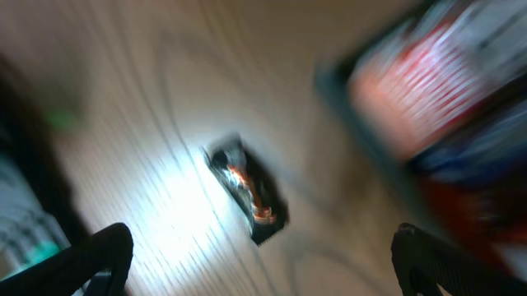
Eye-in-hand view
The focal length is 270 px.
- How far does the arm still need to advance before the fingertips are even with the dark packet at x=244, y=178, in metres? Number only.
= 0.101
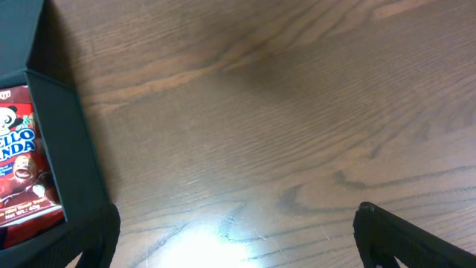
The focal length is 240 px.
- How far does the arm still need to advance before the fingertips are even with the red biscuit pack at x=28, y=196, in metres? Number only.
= 0.120
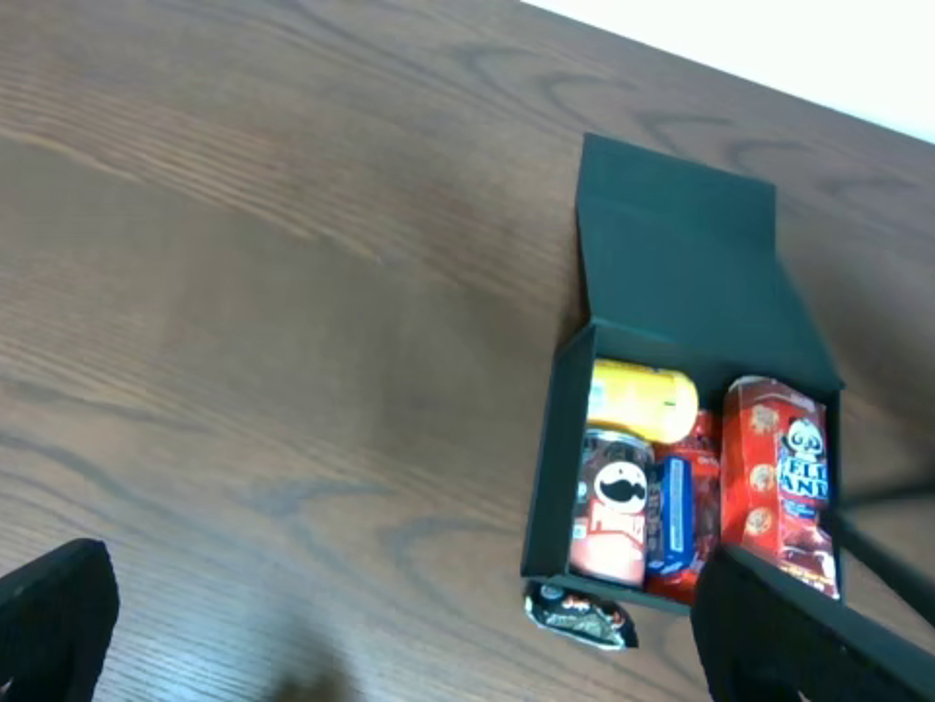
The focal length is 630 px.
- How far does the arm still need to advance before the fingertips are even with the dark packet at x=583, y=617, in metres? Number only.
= 0.249
